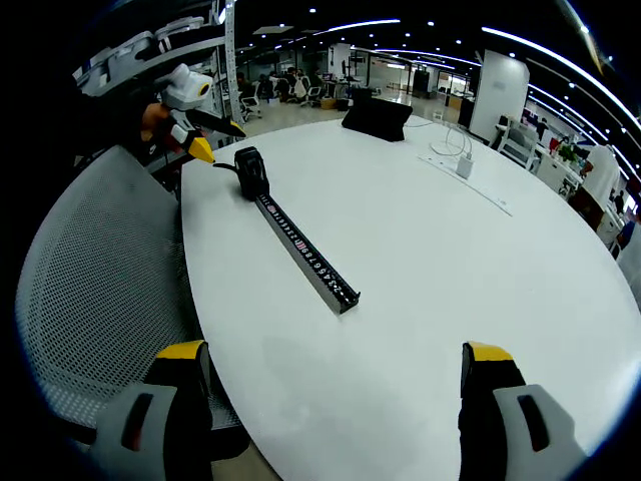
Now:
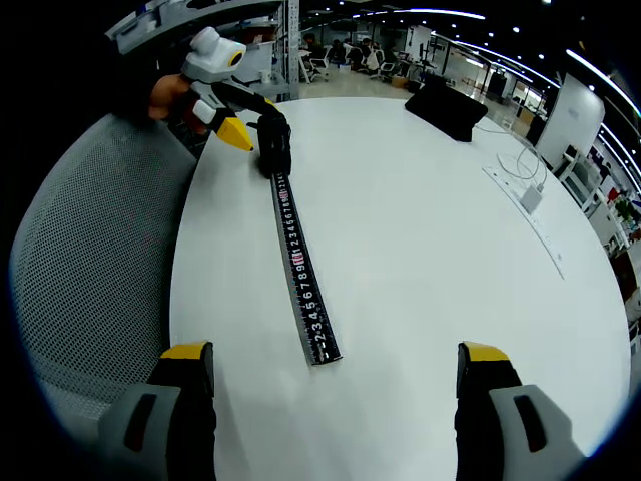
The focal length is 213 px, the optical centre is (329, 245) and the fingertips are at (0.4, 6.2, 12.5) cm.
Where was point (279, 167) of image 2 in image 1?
[260, 191]
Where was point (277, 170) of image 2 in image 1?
[259, 193]
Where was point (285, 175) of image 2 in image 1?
[267, 195]
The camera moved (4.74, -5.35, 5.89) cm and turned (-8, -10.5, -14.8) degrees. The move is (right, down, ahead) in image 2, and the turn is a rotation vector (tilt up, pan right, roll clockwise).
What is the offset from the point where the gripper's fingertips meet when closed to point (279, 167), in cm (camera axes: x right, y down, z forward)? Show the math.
In image 1: (260, 191)
Lens distortion: small
Corrected for the turn = (260, 191) rotated by (8, 10.5, 14.8) degrees = (318, 149)
Parallax in x = 318 - 279 = 39 px
Pixels from centre = 318 - 329 = -11 px
Depth = (focal length * move right - pixels from centre * move ahead) / parallax = (213 * 4.74 - (-11) * 5.89) / 39 = (1009.62 - (-64.79)) / 39 = 1074.41 / 39 = 27.5 cm
Right of the camera ≈ -6.8 cm
Down from the camera ≈ -10.7 cm
From the fingertips = (right, down, depth) - fingertips = (-6.8, -10.7, 27.5) - (0.4, 6.2, 12.5) = (-7.2, -16.9, 15.0) cm
If I closed now, would that point be between the fingertips? no
